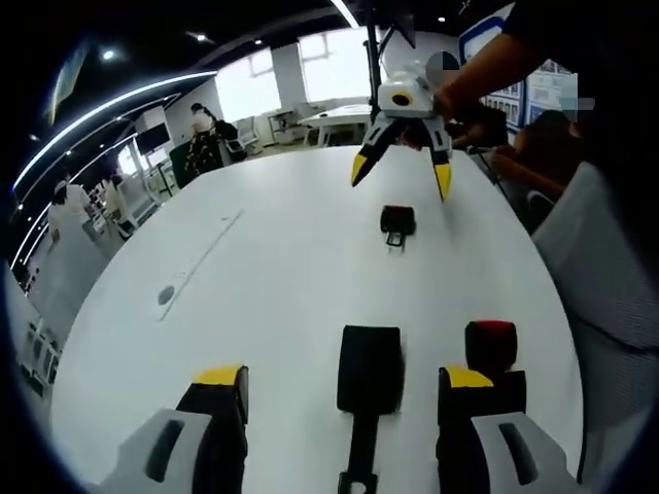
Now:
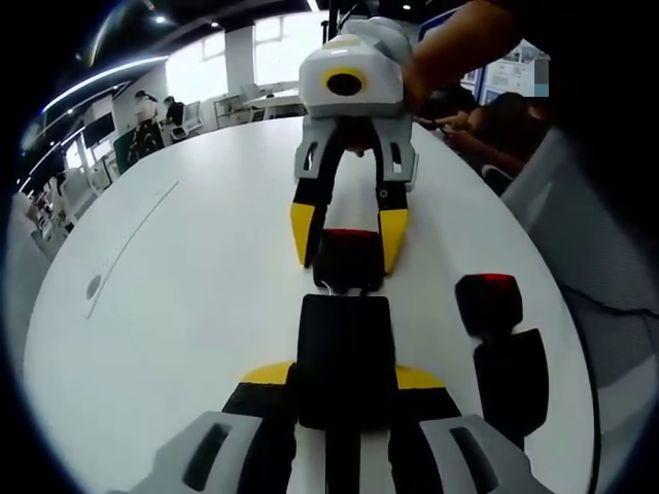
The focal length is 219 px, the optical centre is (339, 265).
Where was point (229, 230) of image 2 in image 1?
[296, 266]
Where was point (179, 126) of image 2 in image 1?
[235, 139]
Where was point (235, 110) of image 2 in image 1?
[289, 125]
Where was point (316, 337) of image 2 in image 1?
[357, 358]
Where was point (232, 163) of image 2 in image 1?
[294, 197]
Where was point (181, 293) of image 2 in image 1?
[257, 315]
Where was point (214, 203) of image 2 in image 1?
[281, 238]
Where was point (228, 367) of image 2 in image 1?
[292, 372]
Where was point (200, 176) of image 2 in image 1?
[265, 207]
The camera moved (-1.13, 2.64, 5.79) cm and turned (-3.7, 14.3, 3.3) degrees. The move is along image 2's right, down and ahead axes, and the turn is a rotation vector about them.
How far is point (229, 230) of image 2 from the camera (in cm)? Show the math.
Same point in image 1: (296, 266)
Lens distortion: too large to triangulate
Estimated depth ≈ 21.1 cm
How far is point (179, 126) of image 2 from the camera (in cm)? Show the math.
Same point in image 1: (235, 139)
Lens distortion: too large to triangulate
Estimated depth ≈ 244.7 cm
